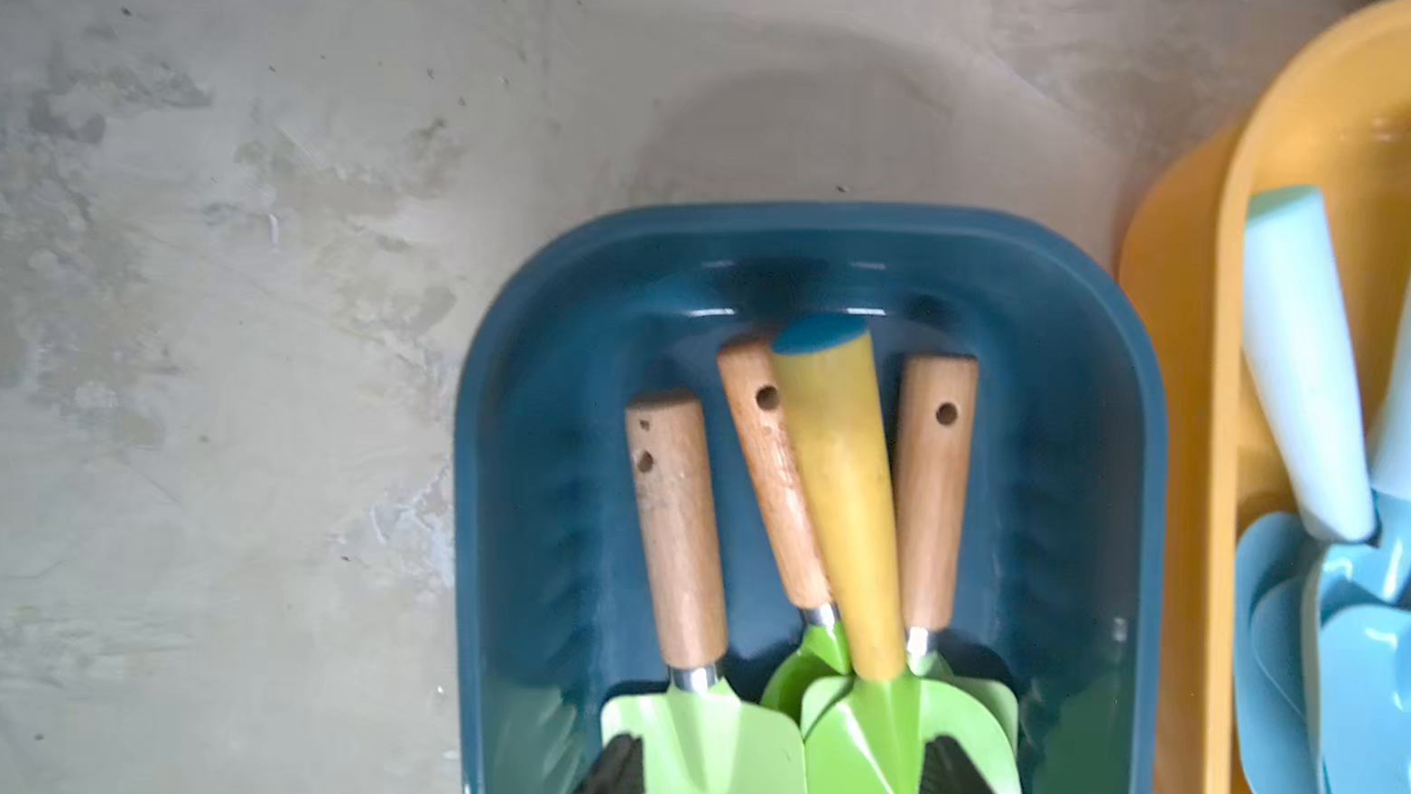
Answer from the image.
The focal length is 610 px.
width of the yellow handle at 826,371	2.2 cm
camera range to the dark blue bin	17.2 cm
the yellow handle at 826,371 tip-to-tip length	10.0 cm
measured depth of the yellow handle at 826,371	14.4 cm
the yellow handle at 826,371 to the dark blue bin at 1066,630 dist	10.1 cm
